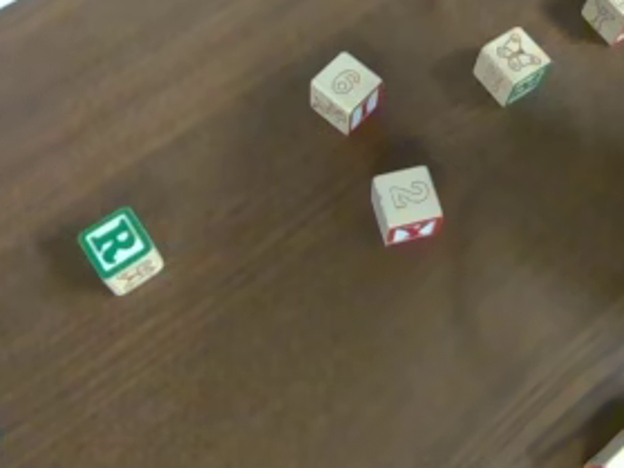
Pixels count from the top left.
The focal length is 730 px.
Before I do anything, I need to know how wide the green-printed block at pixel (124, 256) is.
30 mm
